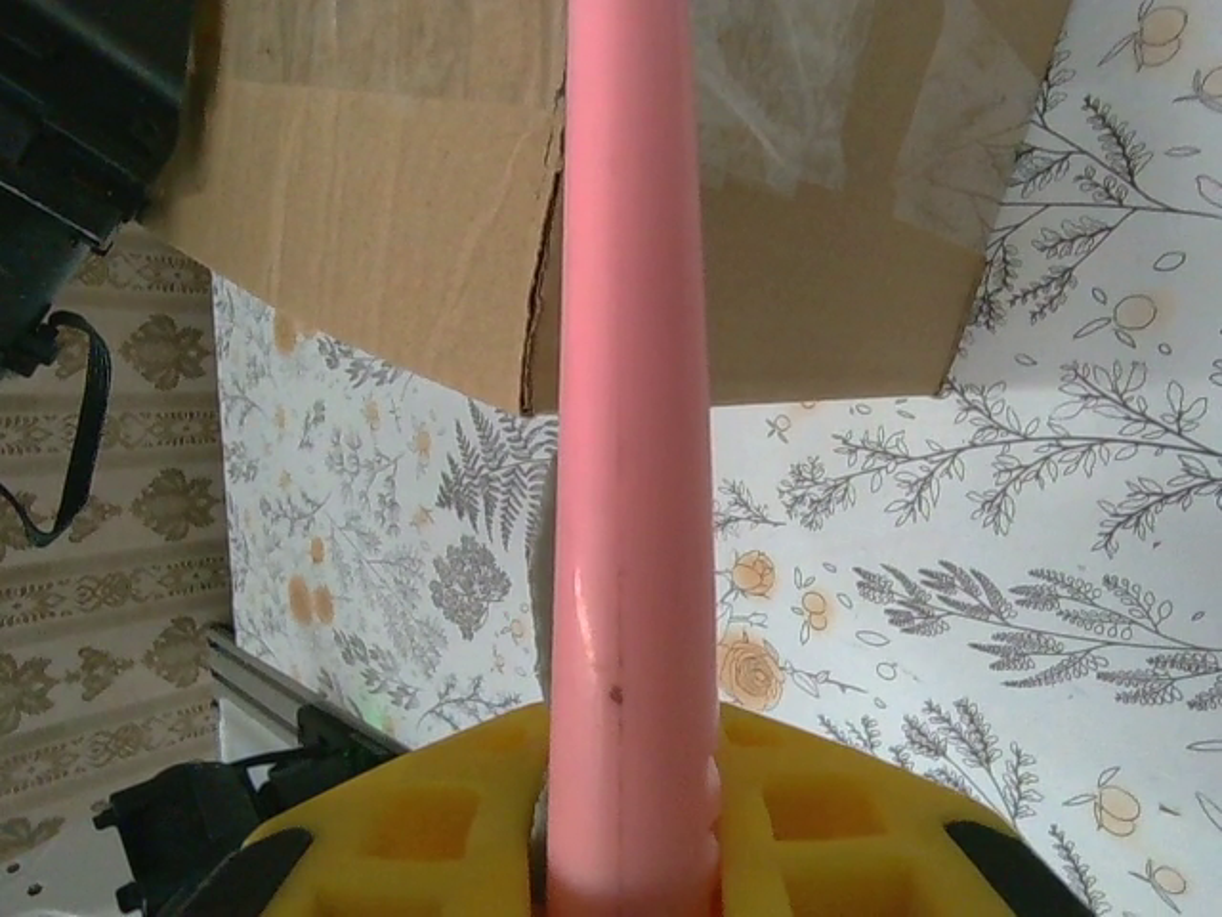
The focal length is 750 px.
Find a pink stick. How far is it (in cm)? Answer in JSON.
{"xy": [634, 686], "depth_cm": 6.0}
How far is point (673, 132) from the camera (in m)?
0.069
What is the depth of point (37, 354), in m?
0.224
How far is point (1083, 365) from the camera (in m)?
0.200
